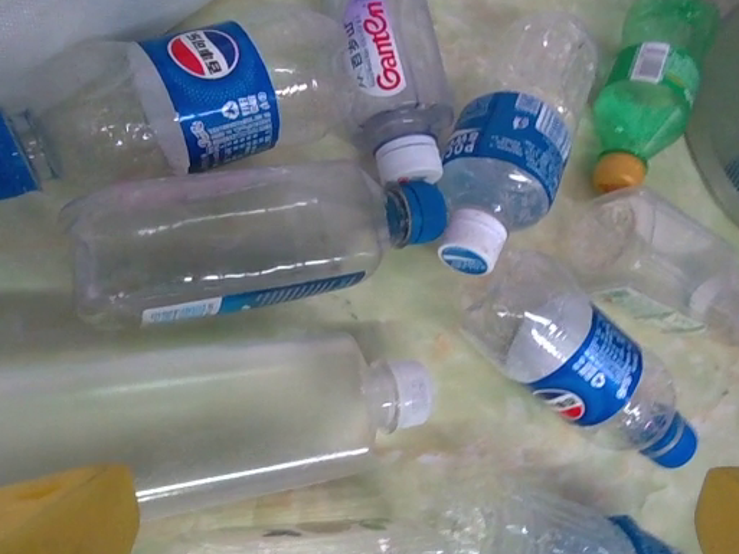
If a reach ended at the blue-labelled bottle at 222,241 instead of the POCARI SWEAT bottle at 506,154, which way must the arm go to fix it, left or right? right
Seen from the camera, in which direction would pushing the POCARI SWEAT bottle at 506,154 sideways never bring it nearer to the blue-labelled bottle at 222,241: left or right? right
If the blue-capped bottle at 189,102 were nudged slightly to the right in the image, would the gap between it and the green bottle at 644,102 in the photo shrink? yes
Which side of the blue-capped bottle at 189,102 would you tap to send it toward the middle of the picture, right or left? left
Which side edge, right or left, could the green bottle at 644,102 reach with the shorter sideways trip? right
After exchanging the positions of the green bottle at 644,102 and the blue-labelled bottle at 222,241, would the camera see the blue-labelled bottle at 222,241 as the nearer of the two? no
